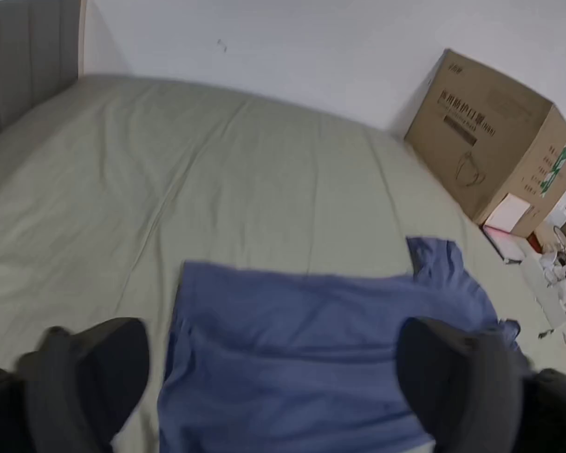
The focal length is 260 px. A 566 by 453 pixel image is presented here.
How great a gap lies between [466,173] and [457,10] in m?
0.74

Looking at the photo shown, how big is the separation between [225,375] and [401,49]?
1226 mm

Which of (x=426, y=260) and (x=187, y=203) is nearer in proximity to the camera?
(x=187, y=203)

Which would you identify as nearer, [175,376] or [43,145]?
[175,376]

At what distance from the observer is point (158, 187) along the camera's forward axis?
1.451 feet

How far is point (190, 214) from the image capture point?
1.389ft

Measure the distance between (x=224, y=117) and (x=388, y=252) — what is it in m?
0.58

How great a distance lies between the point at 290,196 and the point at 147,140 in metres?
0.35

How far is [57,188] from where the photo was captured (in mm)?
357

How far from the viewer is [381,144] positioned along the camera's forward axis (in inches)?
38.23

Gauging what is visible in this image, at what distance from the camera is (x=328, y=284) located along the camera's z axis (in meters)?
0.41

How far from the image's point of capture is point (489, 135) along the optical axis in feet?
2.33

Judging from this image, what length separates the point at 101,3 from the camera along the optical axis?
1.909 feet

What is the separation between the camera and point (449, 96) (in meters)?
0.89

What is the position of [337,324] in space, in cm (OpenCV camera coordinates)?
(7.9, 14.2, 36.4)

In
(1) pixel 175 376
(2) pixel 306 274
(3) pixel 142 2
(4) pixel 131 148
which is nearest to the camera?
(1) pixel 175 376

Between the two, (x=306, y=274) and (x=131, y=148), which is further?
(x=131, y=148)

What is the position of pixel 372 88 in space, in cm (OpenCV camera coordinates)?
(39.5, -58.6, 99.8)

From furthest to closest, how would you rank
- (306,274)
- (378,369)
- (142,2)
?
(142,2)
(306,274)
(378,369)

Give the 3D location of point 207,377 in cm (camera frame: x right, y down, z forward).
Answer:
(-8.3, 17.3, 26.1)

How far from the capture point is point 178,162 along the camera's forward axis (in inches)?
20.08

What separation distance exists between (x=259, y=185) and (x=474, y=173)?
78.4cm

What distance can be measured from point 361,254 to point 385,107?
89.2 cm
